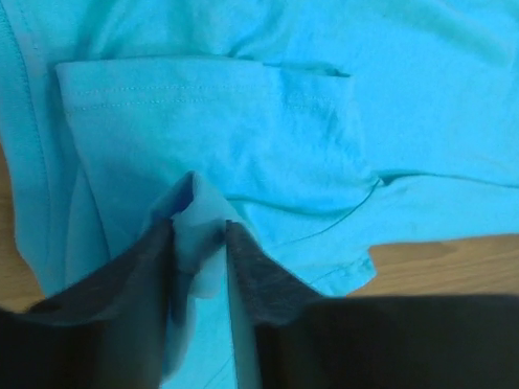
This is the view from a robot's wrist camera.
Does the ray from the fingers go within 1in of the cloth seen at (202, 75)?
yes
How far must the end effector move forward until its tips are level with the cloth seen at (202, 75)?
~2.8in
